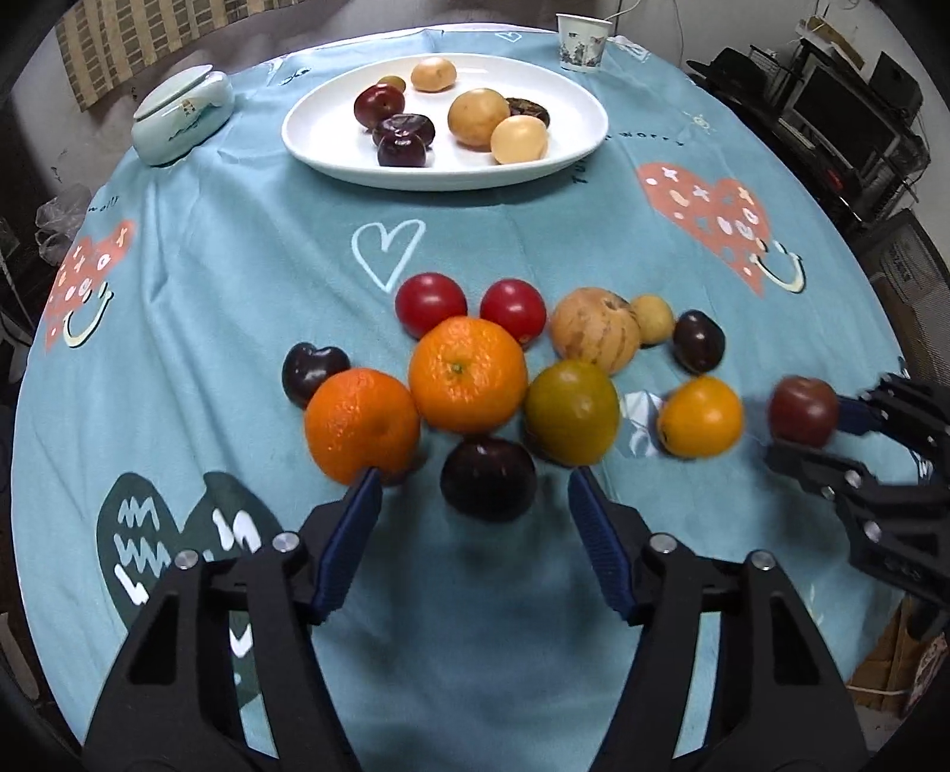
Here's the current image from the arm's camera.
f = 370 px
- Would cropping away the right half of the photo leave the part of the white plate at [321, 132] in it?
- yes
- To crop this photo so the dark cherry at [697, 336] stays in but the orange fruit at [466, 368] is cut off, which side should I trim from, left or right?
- left
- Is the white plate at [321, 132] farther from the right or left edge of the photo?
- right
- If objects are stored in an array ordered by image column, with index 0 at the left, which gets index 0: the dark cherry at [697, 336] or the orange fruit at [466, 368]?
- the orange fruit
